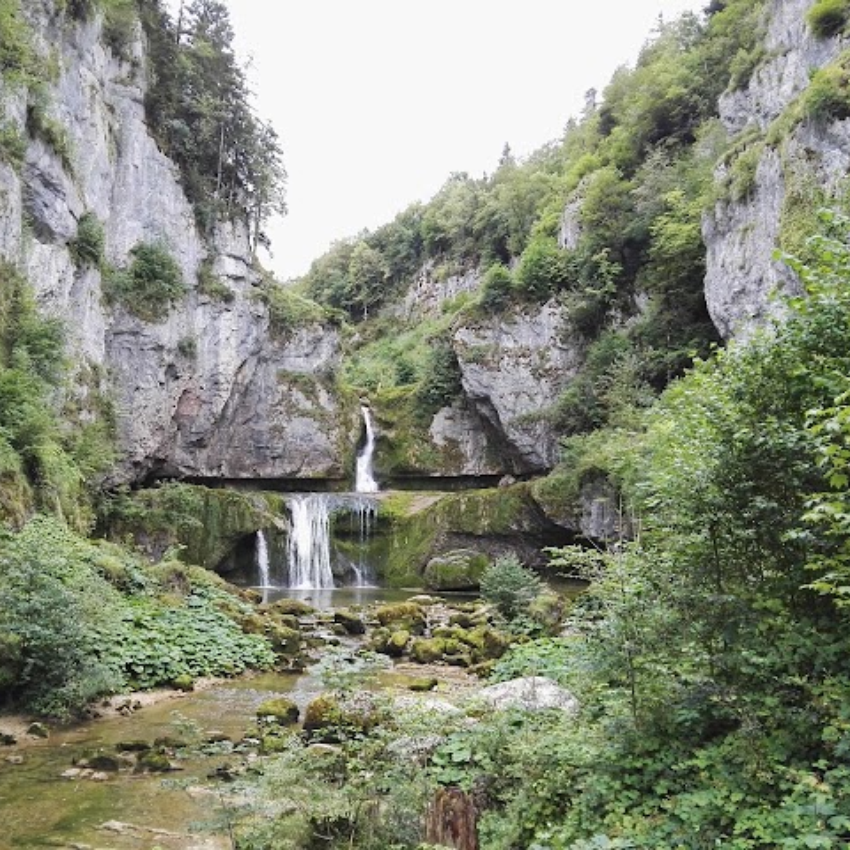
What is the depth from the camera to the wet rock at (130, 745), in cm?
748.0
